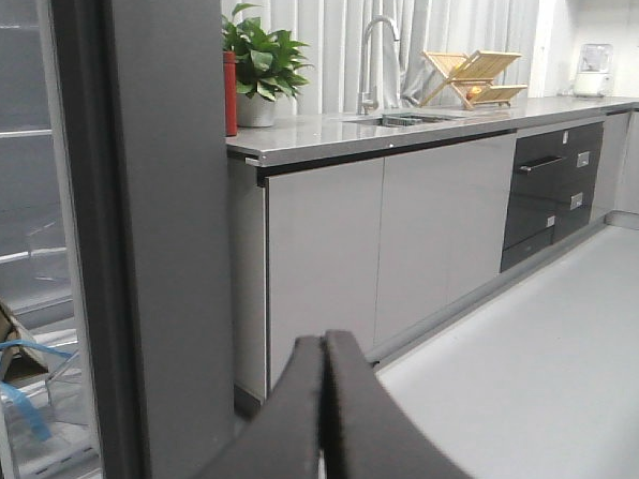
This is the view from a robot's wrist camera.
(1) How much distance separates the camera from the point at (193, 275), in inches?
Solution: 43.4 inches
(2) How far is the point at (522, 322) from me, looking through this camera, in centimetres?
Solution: 211.1 centimetres
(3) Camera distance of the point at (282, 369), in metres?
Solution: 1.279 metres
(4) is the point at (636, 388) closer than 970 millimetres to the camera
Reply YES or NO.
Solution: NO
